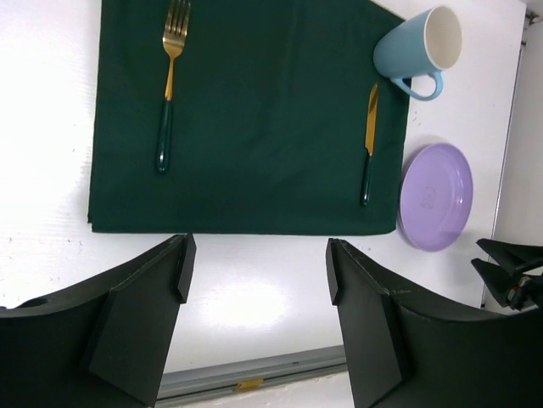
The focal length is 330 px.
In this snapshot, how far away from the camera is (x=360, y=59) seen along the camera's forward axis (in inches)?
19.97

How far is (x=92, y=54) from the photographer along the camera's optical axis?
1.153ft

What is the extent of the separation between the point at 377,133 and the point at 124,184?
386 millimetres

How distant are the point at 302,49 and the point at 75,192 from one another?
13.40 inches

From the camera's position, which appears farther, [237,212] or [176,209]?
[237,212]

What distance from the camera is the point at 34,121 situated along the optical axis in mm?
335

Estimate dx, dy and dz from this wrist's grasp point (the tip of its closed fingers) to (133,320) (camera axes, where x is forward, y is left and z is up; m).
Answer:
(-0.055, 0.033, -0.016)

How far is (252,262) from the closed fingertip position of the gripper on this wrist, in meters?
0.33

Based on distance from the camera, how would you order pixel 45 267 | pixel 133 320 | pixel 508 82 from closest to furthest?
pixel 133 320, pixel 45 267, pixel 508 82

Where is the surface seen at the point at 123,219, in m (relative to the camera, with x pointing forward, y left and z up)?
(0.371, 0.166, -0.014)

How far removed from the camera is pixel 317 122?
1.586 ft

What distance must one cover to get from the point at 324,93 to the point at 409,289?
44.0 cm

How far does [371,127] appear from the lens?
530 millimetres

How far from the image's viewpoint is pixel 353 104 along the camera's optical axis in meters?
0.51

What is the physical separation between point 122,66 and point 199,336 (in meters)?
0.34

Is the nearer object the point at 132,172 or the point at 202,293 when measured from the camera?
the point at 132,172

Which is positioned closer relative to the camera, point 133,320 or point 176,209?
point 133,320

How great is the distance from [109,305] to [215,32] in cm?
39.9

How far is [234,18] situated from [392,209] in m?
0.38

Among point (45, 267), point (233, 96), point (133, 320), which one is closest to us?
point (133, 320)

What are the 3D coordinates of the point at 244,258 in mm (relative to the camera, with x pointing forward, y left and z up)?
(463, 37, -71)

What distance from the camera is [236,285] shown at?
462mm

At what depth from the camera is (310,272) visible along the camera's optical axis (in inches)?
20.38

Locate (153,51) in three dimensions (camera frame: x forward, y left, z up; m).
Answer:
(0.372, 0.132, 0.175)

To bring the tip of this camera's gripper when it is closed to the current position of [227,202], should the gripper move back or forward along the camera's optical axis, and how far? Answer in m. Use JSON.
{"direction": "forward", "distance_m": 0.280}

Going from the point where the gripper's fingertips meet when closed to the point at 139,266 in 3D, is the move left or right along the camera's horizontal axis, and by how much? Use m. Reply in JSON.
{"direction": "left", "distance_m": 0.036}

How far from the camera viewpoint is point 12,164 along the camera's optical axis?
1.085 ft
